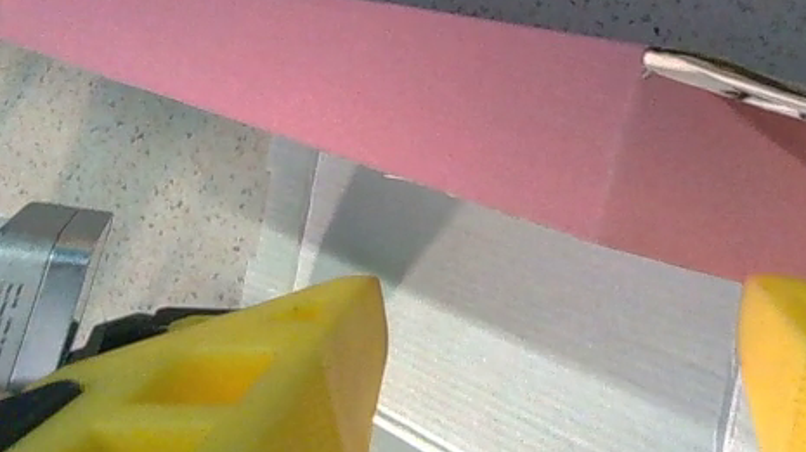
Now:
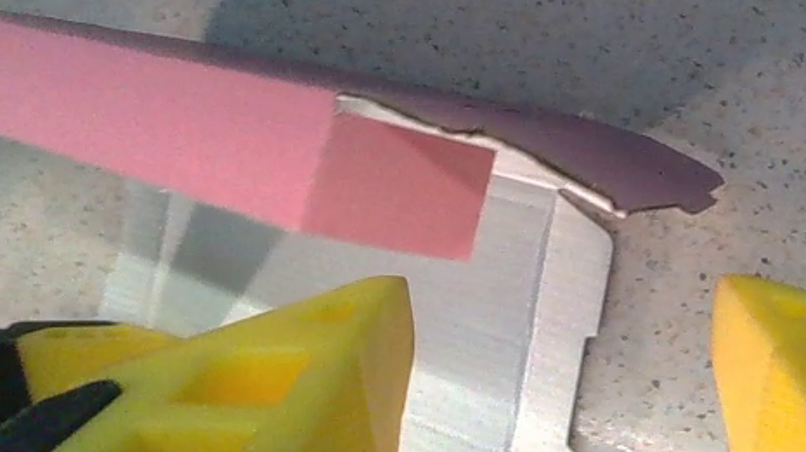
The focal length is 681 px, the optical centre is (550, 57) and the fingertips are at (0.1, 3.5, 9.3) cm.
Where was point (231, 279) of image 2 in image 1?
[387, 269]
